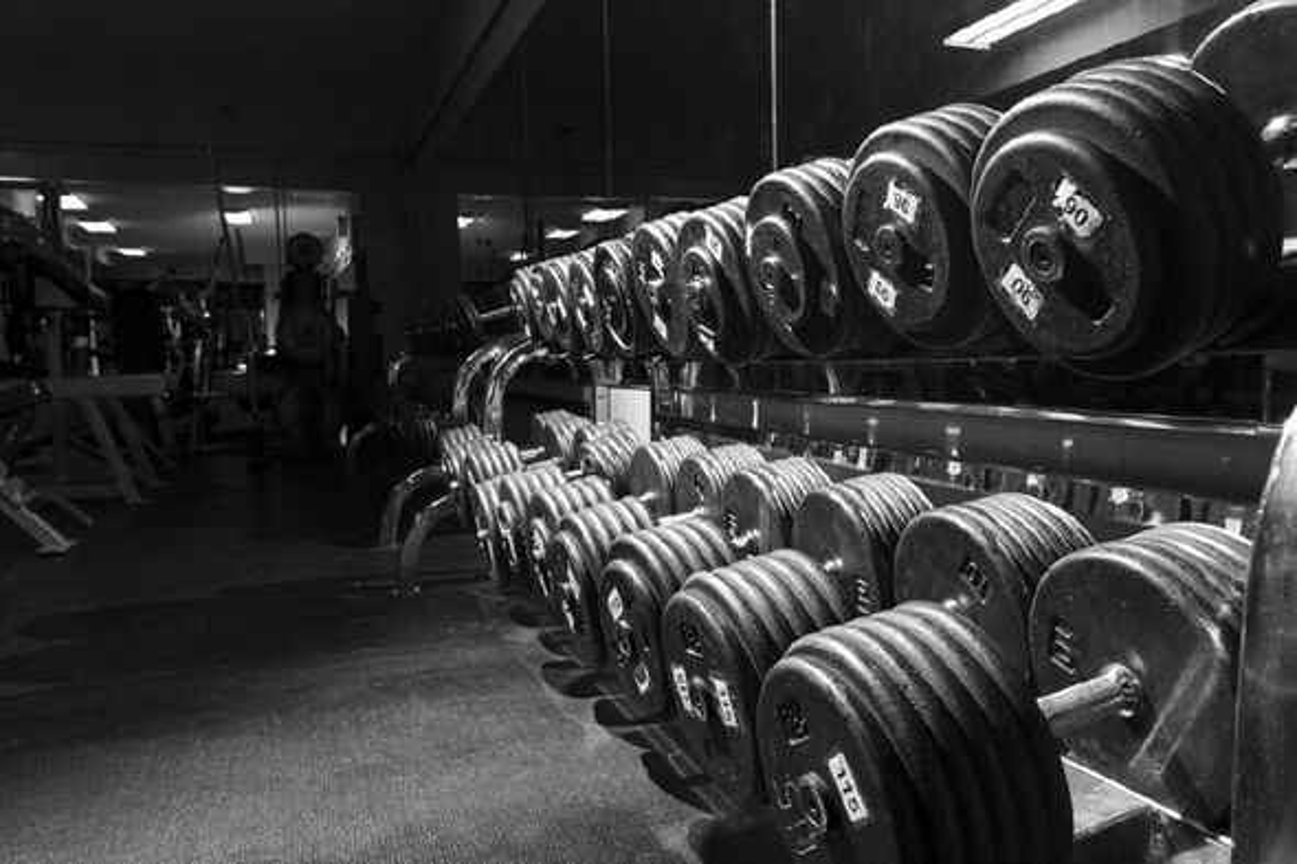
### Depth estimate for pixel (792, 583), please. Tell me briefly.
Measured from the camera, pixel (792, 583) is 111.7 cm away.

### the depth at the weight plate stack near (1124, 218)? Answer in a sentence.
Looking through the camera, the weight plate stack near (1124, 218) is about 77.6 cm away.

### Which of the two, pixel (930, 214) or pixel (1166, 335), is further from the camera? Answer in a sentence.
Checking pixel (930, 214) against pixel (1166, 335), the farther from the camera turns out to be pixel (930, 214).

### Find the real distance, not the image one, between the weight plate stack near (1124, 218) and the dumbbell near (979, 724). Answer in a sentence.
The dumbbell near (979, 724) lies at a distance from the weight plate stack near (1124, 218) of about 34.4 cm.

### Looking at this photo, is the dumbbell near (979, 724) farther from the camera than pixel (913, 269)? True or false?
False

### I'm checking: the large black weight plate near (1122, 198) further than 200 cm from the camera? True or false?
False

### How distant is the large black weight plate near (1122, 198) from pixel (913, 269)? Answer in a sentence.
Pixel (913, 269) and the large black weight plate near (1122, 198) are 25.9 cm apart.

